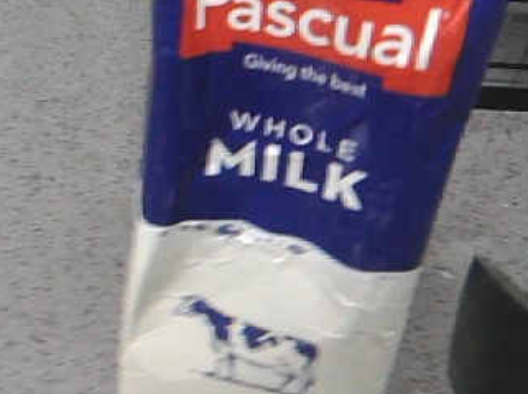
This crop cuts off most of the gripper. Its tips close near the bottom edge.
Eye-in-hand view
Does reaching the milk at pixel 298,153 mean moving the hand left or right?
Right.
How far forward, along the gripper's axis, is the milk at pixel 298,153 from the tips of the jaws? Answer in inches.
2.7 inches.
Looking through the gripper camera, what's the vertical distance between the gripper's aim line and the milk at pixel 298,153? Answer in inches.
Up 0.5 inches.
